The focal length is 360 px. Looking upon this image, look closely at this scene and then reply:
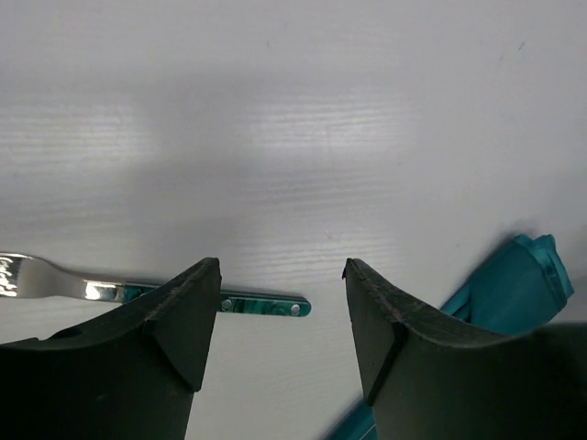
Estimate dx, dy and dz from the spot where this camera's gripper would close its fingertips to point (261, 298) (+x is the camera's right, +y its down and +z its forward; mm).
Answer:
(-16, 30, 79)

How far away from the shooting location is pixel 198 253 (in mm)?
213

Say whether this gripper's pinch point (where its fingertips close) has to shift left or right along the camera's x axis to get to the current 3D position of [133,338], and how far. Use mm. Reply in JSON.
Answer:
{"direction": "left", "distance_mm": 26}

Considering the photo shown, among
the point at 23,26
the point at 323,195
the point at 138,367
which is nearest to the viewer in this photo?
the point at 138,367

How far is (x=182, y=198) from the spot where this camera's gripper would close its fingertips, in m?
0.085

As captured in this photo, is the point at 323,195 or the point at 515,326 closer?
the point at 323,195

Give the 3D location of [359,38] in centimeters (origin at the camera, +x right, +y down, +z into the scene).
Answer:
(3.7, -11.1, 21.1)

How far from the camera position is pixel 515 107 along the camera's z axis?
260mm

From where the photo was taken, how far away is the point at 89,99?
17.7cm

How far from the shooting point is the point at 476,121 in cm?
25.2

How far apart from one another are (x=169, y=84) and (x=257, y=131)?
5.2 cm

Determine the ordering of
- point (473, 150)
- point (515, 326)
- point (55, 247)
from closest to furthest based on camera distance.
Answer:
point (55, 247) < point (473, 150) < point (515, 326)

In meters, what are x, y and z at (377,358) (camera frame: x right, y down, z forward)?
(0.021, 0.034, 0.092)

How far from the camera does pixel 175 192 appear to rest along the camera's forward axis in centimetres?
20.1

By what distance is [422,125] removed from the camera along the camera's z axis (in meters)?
0.238

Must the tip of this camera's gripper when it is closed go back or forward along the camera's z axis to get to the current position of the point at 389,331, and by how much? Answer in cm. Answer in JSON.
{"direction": "back", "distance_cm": 7.0}

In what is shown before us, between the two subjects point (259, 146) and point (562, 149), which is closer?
point (259, 146)

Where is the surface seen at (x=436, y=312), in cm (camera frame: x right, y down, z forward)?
(3.5, 2.1, 8.8)

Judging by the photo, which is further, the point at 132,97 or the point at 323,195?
the point at 323,195

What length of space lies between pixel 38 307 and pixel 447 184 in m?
0.267

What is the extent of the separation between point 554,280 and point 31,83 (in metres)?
0.362

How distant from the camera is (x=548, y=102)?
0.268 meters

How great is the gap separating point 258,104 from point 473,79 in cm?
15.2

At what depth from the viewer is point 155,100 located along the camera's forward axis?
186 mm

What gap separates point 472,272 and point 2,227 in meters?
0.311

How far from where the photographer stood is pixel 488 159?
26.3 centimetres

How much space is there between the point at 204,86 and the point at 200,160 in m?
0.040
